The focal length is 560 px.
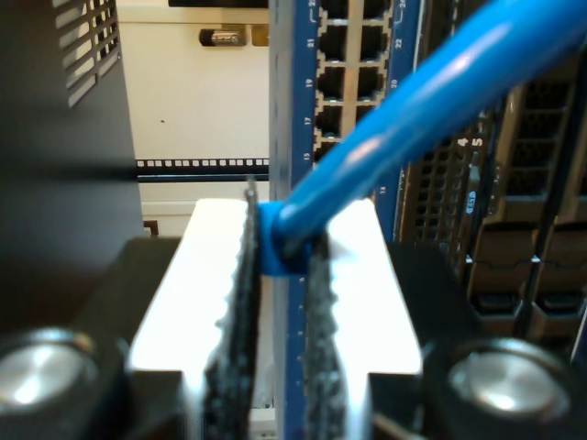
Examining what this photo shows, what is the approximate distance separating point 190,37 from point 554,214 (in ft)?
6.259

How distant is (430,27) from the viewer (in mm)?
188

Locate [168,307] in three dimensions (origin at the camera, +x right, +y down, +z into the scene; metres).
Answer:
(-0.018, 0.012, 0.076)

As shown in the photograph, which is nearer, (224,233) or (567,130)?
(224,233)

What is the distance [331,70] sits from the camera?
200 mm

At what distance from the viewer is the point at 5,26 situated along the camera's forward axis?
0.316m

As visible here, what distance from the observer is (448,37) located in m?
0.189

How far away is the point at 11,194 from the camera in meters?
0.320

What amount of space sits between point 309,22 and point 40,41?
9.59 inches

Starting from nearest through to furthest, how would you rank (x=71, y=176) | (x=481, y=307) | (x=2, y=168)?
1. (x=481, y=307)
2. (x=2, y=168)
3. (x=71, y=176)

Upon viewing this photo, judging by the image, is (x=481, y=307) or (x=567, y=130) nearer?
(x=567, y=130)

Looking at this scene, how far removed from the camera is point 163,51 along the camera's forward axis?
1970mm

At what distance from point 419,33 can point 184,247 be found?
0.454 feet

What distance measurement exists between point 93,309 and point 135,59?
2.060m

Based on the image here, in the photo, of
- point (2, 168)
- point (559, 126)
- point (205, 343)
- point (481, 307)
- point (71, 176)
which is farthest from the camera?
point (71, 176)

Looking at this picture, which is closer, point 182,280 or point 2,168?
point 182,280

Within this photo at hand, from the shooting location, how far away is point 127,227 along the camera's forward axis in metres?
0.571

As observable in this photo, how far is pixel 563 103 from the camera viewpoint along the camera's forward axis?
0.629 ft

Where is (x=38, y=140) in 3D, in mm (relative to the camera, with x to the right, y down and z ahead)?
(-166, -49, 359)

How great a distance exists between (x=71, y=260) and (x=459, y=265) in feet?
0.969

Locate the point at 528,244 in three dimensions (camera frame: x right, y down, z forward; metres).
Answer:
(0.091, 0.010, 0.224)

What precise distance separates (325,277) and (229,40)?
6.506 ft

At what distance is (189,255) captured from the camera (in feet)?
0.291
